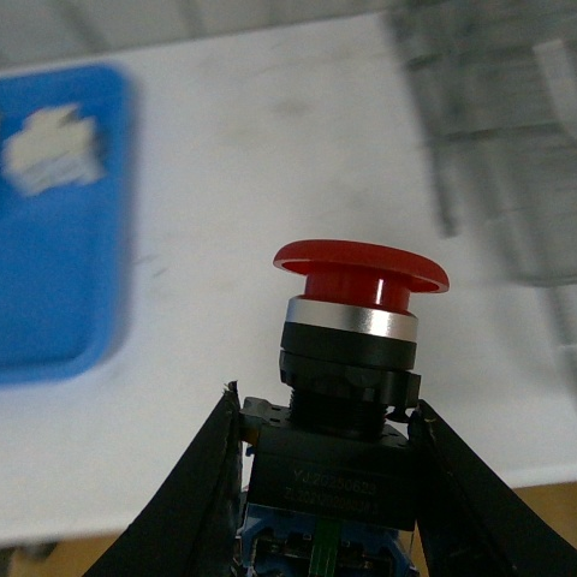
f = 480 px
1. To crop the button at column 356, row 296 out of this picture while leaving the white block at column 54, row 152 in, which edge, right or left, should the crop come from?
right
2. From the viewpoint of someone looking back toward the camera, is the button at column 356, row 296 left of the white block at column 54, row 152?
yes
